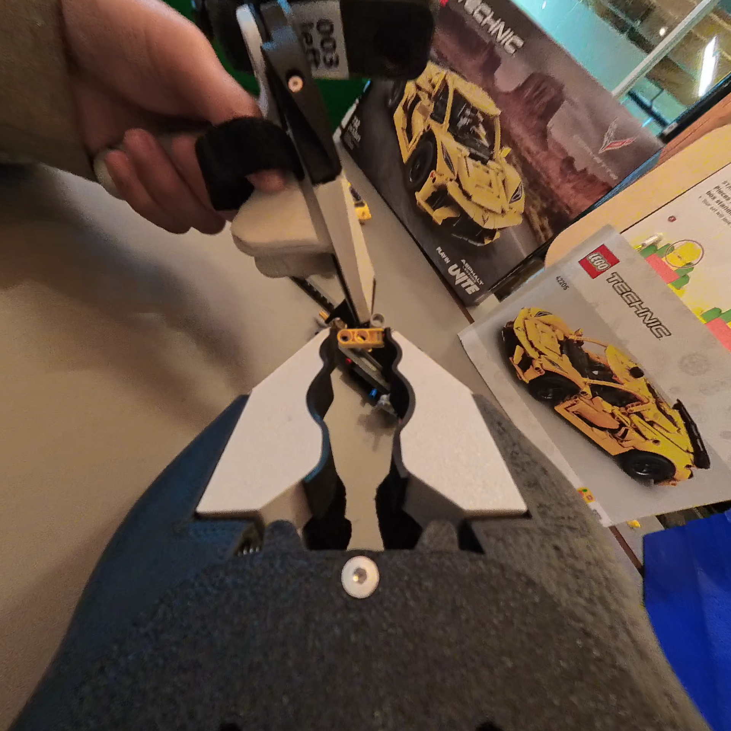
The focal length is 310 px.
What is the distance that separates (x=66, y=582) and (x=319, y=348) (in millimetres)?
131

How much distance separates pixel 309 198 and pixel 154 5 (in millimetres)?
97

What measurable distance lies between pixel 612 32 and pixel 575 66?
14.448 ft

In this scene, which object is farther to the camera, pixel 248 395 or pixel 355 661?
pixel 248 395

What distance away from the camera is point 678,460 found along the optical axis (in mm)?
294

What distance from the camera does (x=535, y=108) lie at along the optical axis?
0.38 meters

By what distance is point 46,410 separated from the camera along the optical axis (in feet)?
0.46

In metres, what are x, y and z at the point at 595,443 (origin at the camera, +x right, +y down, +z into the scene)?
(0.249, 0.084, 0.332)

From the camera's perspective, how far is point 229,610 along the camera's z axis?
4.6 centimetres

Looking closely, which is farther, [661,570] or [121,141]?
[661,570]

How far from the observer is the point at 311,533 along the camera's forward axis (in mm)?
176

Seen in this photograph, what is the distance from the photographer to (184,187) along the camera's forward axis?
0.16 metres

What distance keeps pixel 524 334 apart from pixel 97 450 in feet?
1.26

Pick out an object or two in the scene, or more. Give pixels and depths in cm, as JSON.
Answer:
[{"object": "instruction booklet", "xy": [593, 375], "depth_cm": 32.4}]

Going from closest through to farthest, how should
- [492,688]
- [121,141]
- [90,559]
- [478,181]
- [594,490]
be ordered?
[492,688], [90,559], [121,141], [594,490], [478,181]

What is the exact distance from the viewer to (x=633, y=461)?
0.32 metres

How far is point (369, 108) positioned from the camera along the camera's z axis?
0.50 meters

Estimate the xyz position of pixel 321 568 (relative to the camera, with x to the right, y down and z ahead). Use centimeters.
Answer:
(-0.7, 3.4, 5.1)
